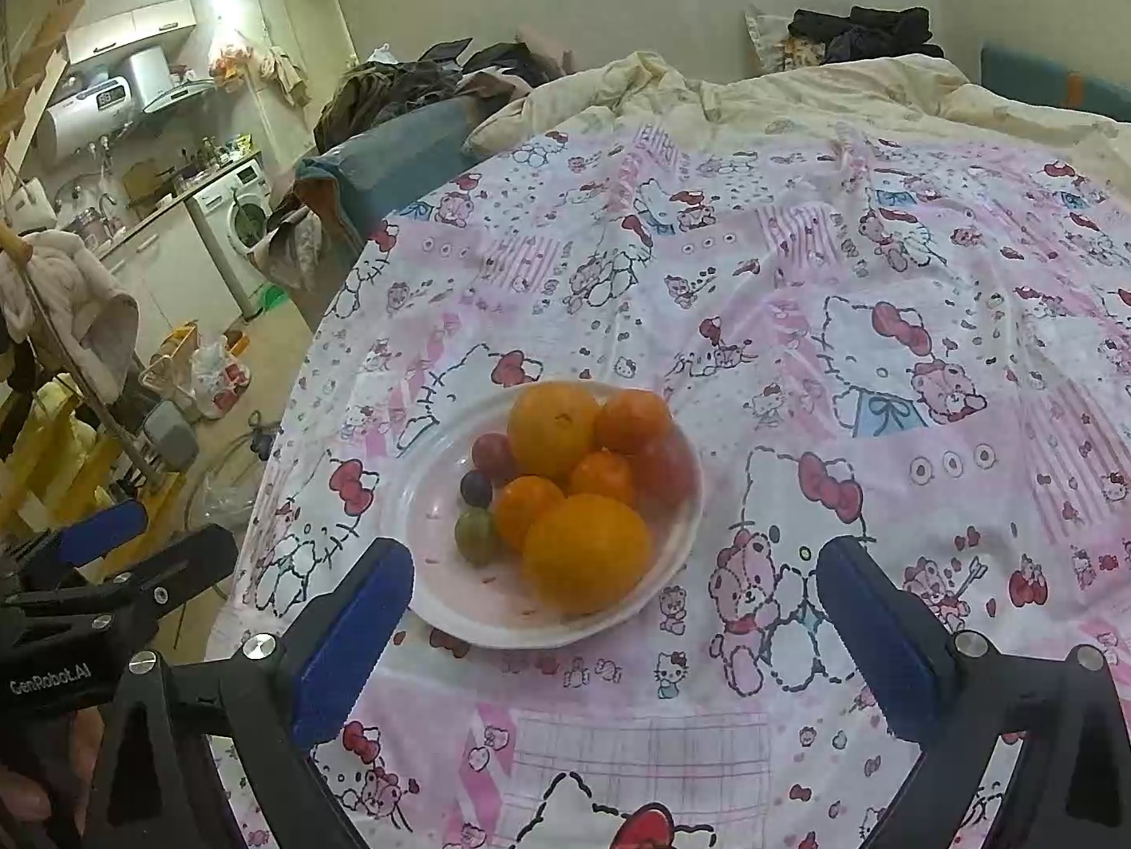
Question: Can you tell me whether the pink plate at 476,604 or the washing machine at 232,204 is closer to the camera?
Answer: The pink plate.

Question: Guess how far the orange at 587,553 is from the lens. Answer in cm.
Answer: 21.9 centimetres.

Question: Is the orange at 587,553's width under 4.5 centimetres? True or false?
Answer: False.

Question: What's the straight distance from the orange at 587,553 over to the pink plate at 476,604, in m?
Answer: 0.083 metres.

